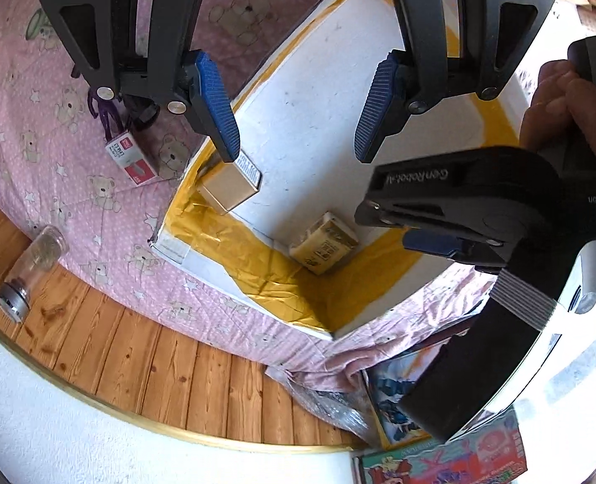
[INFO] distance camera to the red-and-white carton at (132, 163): 24 centimetres
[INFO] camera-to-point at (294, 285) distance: 30 centimetres
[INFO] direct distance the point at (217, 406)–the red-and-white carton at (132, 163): 48 centimetres
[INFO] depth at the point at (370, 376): 56 centimetres
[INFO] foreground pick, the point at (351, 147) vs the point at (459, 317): the point at (351, 147)
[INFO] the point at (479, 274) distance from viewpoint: 42 centimetres
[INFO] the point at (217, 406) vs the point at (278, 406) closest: the point at (217, 406)
